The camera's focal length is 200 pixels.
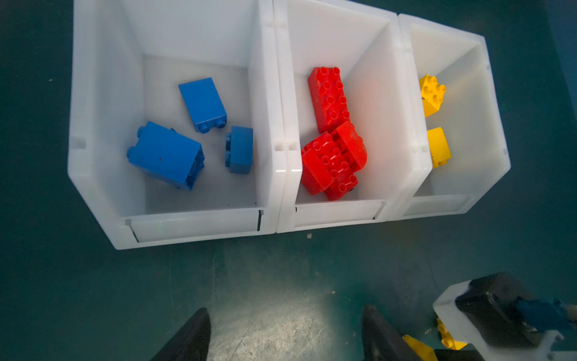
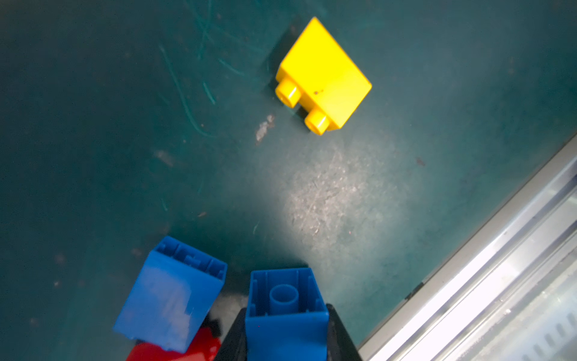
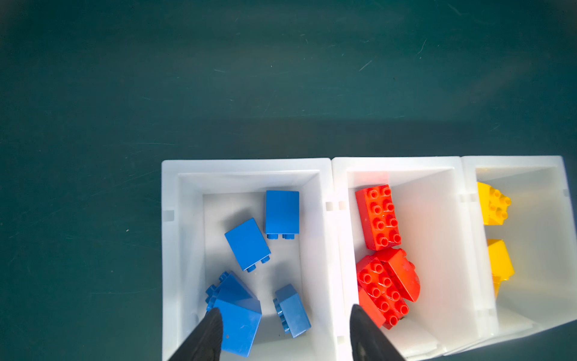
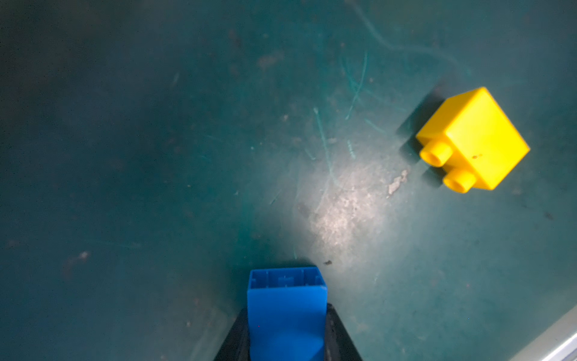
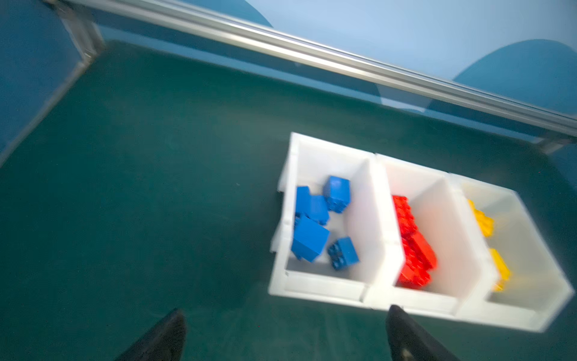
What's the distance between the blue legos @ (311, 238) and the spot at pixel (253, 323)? about 10.5 centimeters
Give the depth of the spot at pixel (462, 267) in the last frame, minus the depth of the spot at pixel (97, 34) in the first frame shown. 12.2 centimeters
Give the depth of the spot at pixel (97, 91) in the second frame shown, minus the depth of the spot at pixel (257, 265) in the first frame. -12.2 centimeters
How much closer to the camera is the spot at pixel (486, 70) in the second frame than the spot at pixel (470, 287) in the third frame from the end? 6.5 centimeters
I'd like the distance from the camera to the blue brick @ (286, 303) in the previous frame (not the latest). about 7.9 centimeters
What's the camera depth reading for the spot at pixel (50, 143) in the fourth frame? about 7.7 centimeters
